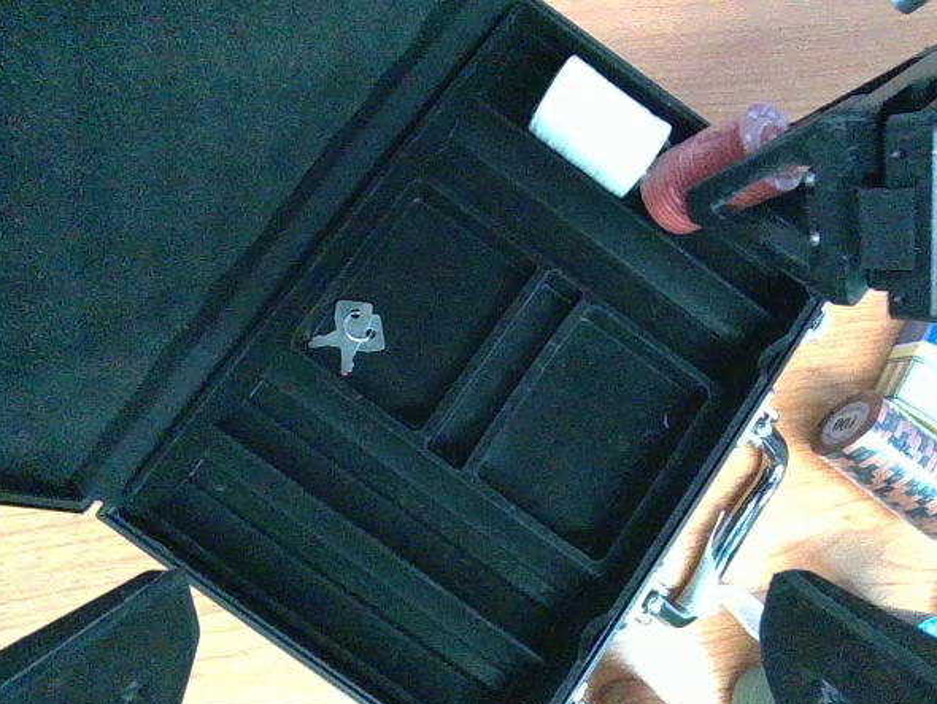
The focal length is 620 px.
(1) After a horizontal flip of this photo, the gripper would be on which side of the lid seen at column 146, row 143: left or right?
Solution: Left
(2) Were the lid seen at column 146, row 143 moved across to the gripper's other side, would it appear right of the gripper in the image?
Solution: Yes
